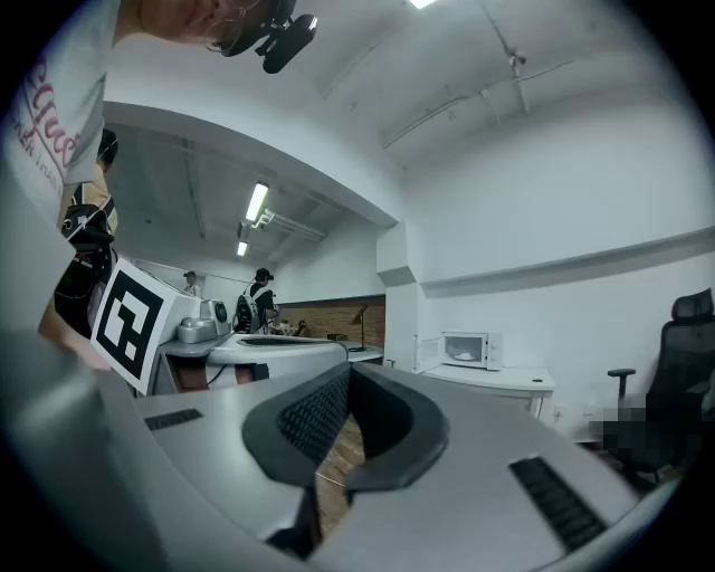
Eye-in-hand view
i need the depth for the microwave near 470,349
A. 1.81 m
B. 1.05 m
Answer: B.
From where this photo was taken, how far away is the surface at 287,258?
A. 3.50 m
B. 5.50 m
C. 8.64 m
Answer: B.
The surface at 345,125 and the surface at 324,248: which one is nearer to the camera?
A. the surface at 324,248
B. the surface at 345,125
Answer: B.
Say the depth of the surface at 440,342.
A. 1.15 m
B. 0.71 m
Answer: A.
